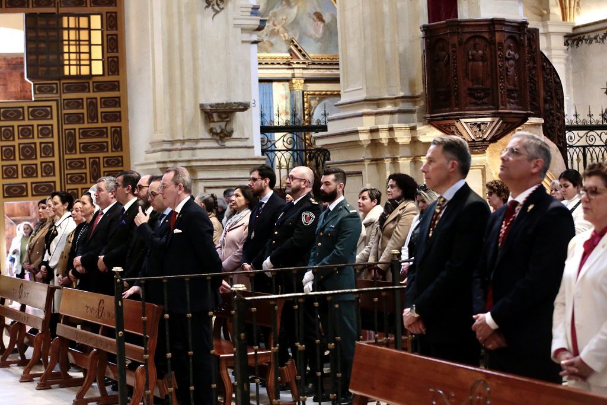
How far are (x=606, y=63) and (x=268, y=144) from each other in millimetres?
7708

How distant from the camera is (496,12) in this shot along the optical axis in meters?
9.91

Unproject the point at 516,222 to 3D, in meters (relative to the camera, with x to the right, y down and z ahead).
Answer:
(0.95, 0.09, 3.99)

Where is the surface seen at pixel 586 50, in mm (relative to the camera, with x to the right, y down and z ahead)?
(6386, -3437, 20219)

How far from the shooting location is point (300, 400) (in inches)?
215

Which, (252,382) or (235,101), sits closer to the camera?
(252,382)

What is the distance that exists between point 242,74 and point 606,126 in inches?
260

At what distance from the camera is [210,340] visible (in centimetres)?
607

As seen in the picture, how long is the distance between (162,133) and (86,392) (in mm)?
6060

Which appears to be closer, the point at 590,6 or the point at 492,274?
the point at 492,274

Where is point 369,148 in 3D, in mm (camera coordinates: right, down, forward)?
(721, -589, 9781)

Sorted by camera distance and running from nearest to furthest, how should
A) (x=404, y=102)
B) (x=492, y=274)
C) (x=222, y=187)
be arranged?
(x=492, y=274) < (x=404, y=102) < (x=222, y=187)

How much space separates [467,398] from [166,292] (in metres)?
2.90

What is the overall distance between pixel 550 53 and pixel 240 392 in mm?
17182

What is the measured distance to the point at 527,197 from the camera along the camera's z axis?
13.1 ft

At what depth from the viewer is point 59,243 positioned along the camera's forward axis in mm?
9078

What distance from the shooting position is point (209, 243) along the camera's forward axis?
609 centimetres

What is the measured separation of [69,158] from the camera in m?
14.5

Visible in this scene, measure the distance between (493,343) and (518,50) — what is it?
18.1ft

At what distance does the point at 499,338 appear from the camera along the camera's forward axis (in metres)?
3.95

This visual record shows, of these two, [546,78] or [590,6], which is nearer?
[546,78]

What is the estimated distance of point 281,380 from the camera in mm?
6395

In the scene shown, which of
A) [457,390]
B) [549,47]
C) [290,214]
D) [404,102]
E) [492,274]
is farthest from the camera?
[549,47]
